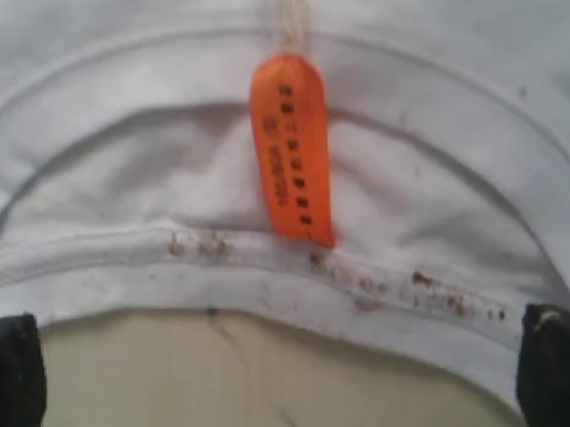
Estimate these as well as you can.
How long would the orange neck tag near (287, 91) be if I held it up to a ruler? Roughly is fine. 4 cm
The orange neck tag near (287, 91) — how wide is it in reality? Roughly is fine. 2 cm
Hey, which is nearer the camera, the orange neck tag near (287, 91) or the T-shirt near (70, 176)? the orange neck tag
